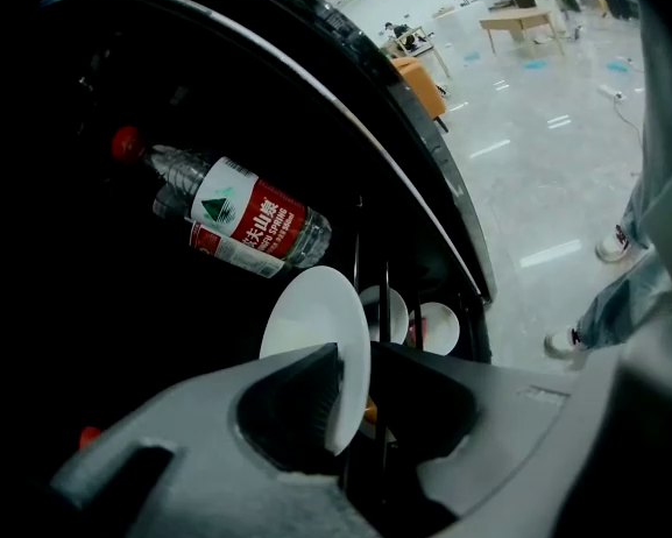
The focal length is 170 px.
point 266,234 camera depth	141 millimetres
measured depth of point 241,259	202 millimetres
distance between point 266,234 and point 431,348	480 millimetres
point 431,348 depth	413 millimetres
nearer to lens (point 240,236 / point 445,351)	point 240,236
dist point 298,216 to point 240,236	54 millimetres
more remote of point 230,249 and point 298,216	point 230,249
